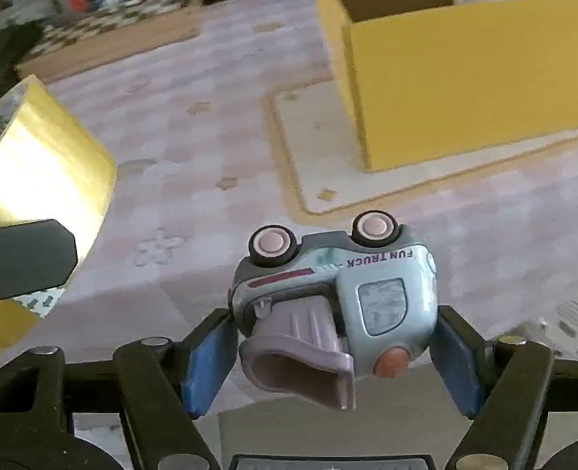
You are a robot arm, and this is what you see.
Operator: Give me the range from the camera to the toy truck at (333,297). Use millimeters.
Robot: 123 mm
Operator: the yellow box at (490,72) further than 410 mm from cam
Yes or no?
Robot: No
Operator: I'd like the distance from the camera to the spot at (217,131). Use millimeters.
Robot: 460 mm
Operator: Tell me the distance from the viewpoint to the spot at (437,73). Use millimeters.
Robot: 314 mm
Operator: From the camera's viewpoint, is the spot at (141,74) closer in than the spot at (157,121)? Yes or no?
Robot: No
